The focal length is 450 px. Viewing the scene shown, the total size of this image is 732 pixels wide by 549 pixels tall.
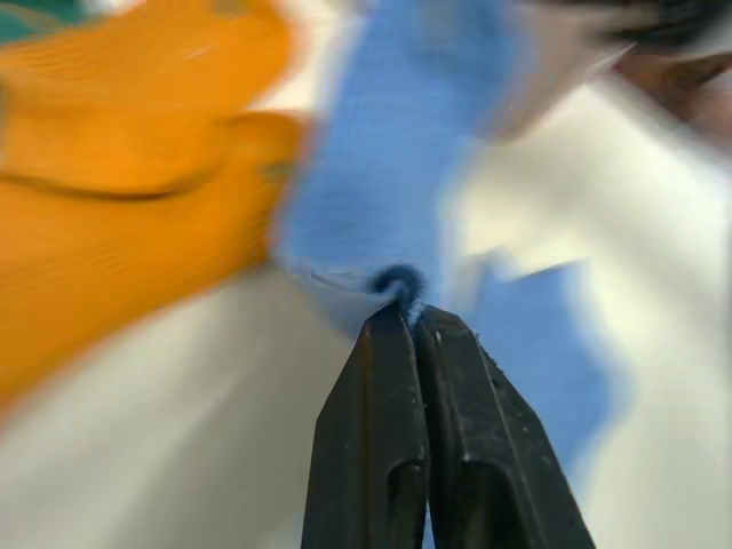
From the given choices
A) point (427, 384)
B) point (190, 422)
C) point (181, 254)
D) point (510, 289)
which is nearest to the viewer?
point (427, 384)

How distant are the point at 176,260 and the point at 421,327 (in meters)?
0.117

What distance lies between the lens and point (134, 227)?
16.3 cm

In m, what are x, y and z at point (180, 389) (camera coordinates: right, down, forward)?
(-0.058, 0.037, 0.142)

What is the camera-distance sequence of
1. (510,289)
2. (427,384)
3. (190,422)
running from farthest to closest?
(510,289) > (190,422) > (427,384)

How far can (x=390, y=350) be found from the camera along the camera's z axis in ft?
0.235

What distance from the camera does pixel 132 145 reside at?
7.02 inches

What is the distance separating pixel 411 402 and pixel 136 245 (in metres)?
0.134

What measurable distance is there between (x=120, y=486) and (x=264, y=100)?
18.0 cm

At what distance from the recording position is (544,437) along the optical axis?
62 millimetres

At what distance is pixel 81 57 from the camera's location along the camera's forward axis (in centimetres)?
19.2

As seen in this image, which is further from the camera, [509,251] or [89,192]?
[509,251]

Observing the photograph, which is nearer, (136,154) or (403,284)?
(403,284)

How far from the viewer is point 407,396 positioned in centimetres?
6.3

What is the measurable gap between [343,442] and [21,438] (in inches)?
4.19

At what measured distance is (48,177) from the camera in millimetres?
153

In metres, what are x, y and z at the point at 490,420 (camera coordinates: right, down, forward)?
(0.017, 0.020, 0.061)

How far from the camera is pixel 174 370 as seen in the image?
5.72 inches

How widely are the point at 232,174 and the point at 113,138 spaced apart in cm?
4.6

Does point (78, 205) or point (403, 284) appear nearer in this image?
point (403, 284)

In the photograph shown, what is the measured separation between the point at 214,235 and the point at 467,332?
0.414 ft

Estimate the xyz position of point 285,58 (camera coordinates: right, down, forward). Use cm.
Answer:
(-4.5, -12.0, 25.4)

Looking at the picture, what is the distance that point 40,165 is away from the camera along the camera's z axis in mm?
154
